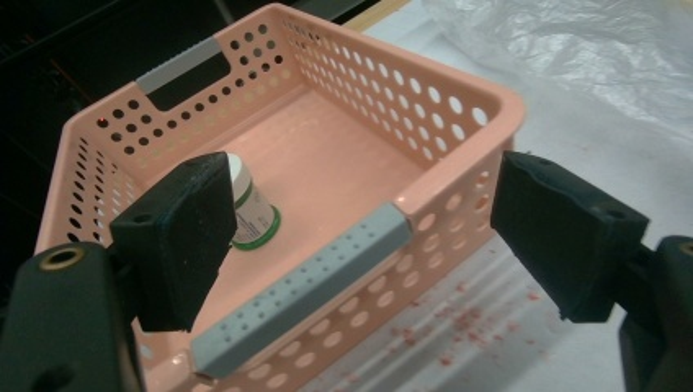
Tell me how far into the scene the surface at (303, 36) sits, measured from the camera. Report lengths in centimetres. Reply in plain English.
Seen from the camera, the surface at (303, 36) lies at a depth of 29.8 centimetres.
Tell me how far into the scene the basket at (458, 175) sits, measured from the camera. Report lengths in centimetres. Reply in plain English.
Looking through the camera, the basket at (458, 175) is about 12.2 centimetres away.
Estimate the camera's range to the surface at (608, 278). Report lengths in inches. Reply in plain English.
Relative to the camera, the surface at (608, 278) sits at a depth of 2.8 inches.
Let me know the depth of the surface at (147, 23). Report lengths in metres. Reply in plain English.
The distance between the lens and the surface at (147, 23) is 1.397 metres.
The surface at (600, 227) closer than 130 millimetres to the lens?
Yes
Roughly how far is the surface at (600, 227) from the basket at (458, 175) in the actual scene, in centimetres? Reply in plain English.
The actual distance between the surface at (600, 227) and the basket at (458, 175) is close to 5.6 centimetres.
